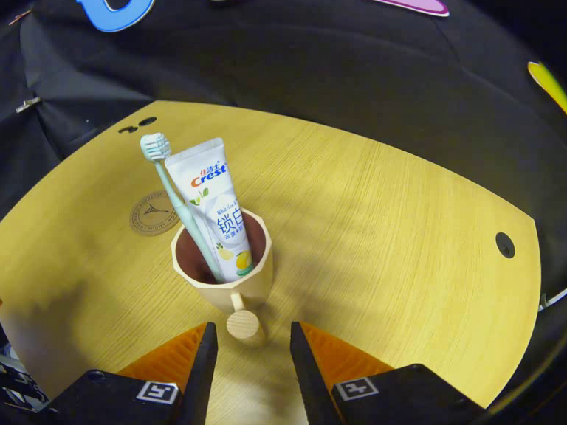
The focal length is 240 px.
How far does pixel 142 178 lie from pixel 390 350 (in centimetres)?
45.8

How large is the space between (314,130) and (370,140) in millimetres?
111

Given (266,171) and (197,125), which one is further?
(197,125)

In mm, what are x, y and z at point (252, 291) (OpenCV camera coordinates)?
(-21, 65, 163)

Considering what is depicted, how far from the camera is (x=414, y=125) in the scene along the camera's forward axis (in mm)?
347

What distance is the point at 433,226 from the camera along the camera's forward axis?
0.924ft

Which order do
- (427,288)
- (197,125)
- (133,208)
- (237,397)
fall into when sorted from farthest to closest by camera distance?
(197,125), (133,208), (427,288), (237,397)

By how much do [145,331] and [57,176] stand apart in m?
0.557

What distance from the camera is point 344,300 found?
0.723 ft

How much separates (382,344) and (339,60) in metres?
0.429

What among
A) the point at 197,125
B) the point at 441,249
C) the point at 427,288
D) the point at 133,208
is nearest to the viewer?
the point at 427,288

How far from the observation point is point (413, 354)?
0.171 metres

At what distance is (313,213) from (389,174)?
158 mm

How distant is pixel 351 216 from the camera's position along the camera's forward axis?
0.968ft

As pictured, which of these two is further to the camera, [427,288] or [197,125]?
[197,125]

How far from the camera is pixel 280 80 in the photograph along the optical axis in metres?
0.391

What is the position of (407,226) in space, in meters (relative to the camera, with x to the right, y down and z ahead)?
(0.164, 0.020, 0.282)

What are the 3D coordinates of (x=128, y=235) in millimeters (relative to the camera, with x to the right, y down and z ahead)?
(-213, 36, 280)

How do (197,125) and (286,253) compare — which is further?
(197,125)

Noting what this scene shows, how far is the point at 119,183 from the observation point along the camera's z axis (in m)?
0.359

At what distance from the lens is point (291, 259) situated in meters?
0.256

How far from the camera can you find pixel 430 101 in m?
0.287

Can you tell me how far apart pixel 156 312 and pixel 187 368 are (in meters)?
0.164
